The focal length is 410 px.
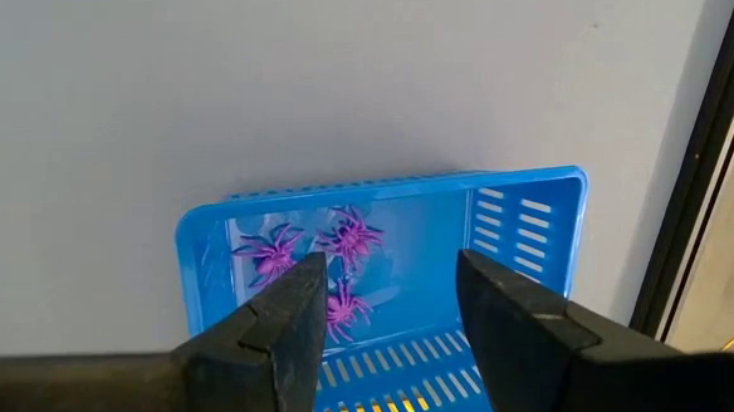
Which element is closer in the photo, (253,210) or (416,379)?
(253,210)

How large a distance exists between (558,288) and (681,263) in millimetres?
160

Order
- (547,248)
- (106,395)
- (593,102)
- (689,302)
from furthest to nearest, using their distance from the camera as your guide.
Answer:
(689,302), (593,102), (547,248), (106,395)

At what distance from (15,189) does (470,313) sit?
0.158 meters

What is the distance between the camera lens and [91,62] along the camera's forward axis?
13.7cm

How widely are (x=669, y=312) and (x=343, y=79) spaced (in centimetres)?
28.0

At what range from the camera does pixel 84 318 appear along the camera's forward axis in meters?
0.159

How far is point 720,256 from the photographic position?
347 mm

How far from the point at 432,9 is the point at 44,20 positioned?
0.147 metres

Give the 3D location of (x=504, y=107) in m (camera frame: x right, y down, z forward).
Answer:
(0.069, -0.050, 0.208)

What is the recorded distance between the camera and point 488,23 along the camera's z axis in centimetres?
19.2

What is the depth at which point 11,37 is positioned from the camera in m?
0.127

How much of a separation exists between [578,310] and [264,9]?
0.146 m

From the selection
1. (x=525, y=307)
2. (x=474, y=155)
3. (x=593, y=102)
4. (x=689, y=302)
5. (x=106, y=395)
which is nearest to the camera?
(x=106, y=395)

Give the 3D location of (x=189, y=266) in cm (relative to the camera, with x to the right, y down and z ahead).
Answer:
(-5.0, 1.7, 11.2)

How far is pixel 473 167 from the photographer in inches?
8.30

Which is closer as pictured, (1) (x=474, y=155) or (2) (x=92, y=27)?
(2) (x=92, y=27)

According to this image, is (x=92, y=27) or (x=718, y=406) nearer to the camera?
(x=718, y=406)

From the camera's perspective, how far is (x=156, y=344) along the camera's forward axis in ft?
0.568

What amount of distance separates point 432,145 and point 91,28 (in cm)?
14.5

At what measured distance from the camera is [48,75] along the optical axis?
134 millimetres

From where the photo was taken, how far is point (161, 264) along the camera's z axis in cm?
16.5

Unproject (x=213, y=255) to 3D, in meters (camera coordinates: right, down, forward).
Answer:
(-0.055, 0.018, 0.143)
